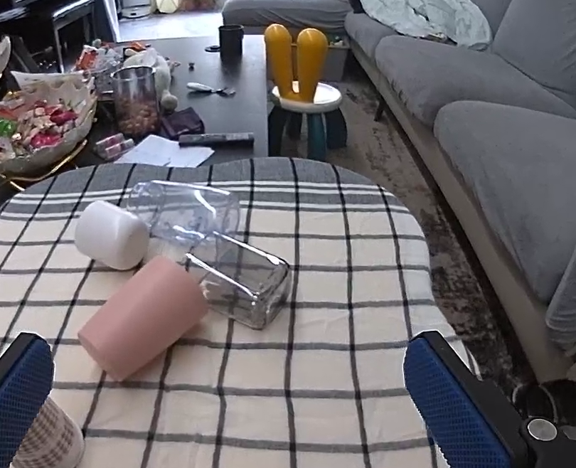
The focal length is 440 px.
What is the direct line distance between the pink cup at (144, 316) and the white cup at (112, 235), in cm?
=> Straight-line distance, the pink cup at (144, 316) to the white cup at (112, 235): 12.5 centimeters.
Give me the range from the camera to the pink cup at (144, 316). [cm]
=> The camera depth at the pink cup at (144, 316) is 34.7 centimeters.
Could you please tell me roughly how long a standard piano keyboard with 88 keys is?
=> A standard 88-key piano keyboard is roughly 1.2 metres, or about 4 feet, long.
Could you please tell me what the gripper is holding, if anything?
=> The gripper doesn't appear to be holding anything.
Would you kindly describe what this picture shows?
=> A gripper reaches over a cloth-covered table with several cups or containers lying on their sides, with a dark table, a small stool and a grey sofa in the background.
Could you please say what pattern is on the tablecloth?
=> The tablecloth has a checked pattern of dark lines on a pale background.
